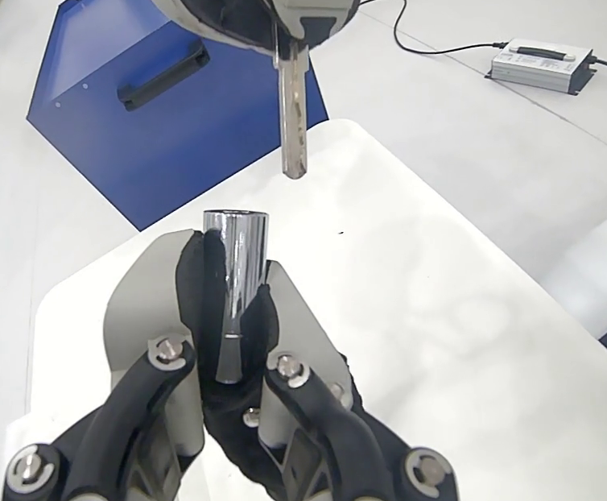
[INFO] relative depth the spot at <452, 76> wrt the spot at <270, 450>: 1.457 metres
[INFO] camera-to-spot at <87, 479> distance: 0.058 metres
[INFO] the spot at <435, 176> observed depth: 1.302 metres
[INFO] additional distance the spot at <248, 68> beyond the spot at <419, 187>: 0.086 metres
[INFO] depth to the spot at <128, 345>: 0.081 metres
